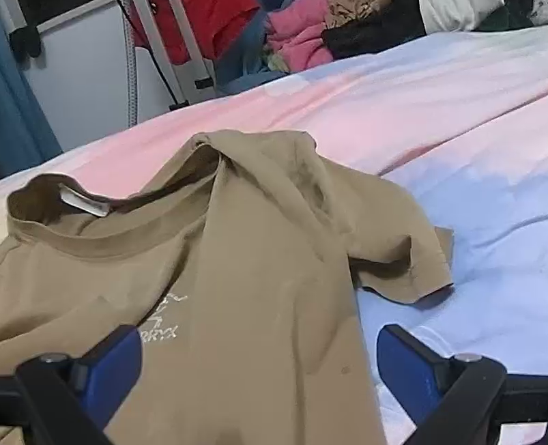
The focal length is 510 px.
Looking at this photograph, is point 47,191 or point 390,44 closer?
point 47,191

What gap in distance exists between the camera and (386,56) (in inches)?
24.59

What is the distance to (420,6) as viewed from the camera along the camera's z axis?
114.1 cm

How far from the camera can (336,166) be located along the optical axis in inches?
14.99

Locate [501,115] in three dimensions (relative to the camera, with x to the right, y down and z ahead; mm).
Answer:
(224, -104, 455)

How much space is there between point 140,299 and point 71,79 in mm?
1638

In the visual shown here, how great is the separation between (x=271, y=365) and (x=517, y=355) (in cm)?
13.3

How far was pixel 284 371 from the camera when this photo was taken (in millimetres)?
259

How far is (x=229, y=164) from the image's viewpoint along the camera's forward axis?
0.411 m

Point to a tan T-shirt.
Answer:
(224,268)

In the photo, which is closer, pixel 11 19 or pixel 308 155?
pixel 308 155

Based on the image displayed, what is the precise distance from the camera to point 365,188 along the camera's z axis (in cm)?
35.4

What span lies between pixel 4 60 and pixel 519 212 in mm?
1787

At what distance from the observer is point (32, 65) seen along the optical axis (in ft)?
5.599

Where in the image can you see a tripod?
[156,16]

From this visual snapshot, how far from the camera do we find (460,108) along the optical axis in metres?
0.472

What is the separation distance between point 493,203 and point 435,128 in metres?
0.127

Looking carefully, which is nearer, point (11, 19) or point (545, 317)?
point (545, 317)

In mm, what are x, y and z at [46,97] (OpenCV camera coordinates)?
(-869, -476, 1757)
